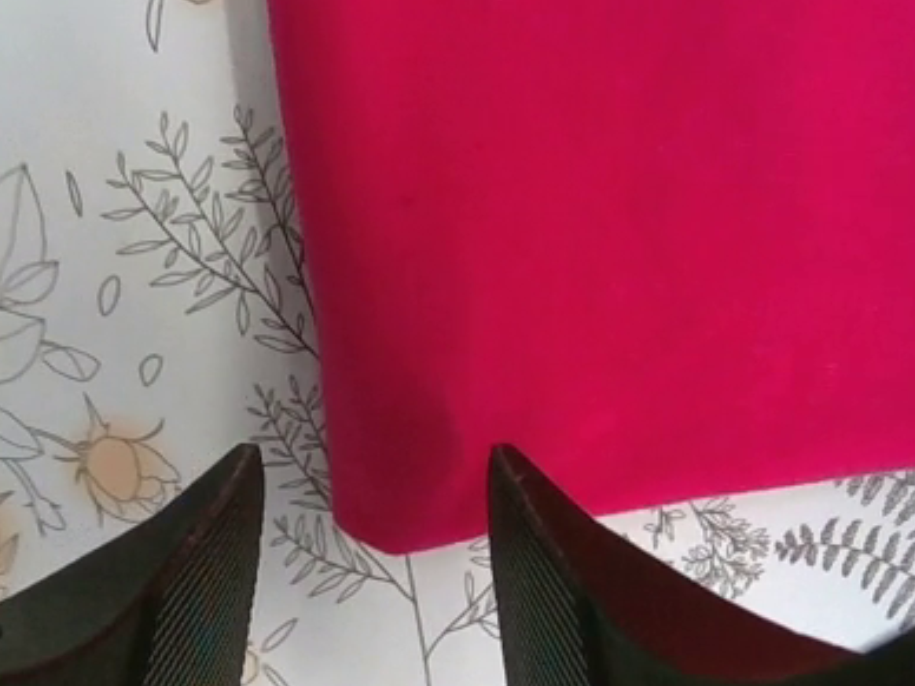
Picture the gripper moving 0.02 m forward the way it points: would its fingertips end up past the red cloth @ [706, 93]?
a. Yes b. No
b
Left or right: which lateral move takes the gripper away from the red cloth @ [706, 93]?
a. right b. left
b
